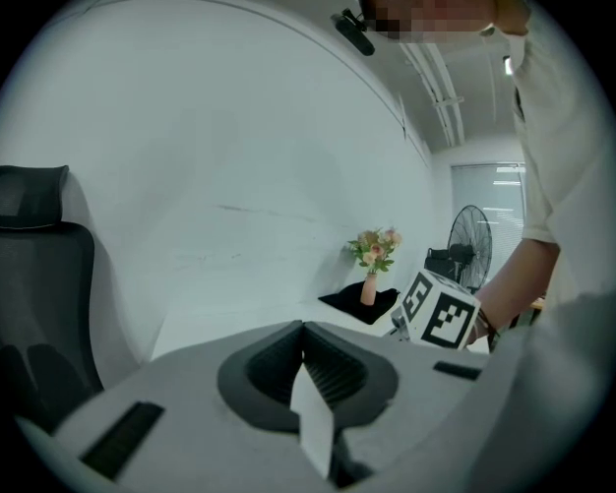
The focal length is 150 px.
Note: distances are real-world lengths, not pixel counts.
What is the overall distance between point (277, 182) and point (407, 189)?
1206mm

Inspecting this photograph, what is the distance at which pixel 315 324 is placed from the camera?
97 mm

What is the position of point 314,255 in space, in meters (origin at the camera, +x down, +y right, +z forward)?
(0.034, 0.024, 0.560)

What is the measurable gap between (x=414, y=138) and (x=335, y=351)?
219.9cm

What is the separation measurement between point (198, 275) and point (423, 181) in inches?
86.77

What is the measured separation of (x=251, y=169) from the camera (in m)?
0.391

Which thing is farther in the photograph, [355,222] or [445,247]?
[445,247]

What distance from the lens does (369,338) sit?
78 millimetres

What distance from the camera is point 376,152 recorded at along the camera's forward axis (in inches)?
30.21

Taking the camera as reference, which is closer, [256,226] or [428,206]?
[256,226]

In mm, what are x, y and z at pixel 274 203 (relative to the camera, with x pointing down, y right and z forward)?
(-135, -105, 444)

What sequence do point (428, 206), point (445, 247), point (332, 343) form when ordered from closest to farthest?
1. point (332, 343)
2. point (428, 206)
3. point (445, 247)

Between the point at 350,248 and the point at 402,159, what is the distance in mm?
1014

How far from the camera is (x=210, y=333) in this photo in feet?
0.941

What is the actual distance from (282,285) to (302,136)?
0.546m

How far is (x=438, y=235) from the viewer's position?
6.407ft

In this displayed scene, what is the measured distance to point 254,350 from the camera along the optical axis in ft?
0.205

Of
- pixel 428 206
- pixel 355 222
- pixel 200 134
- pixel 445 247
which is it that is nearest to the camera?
pixel 200 134

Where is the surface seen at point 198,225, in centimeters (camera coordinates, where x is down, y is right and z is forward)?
(-5.4, -28.2, 33.0)

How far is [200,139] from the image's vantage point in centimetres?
29.5

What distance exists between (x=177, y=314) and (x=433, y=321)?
53.1 centimetres

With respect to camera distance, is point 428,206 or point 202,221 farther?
point 428,206

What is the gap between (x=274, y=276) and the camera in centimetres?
47.2
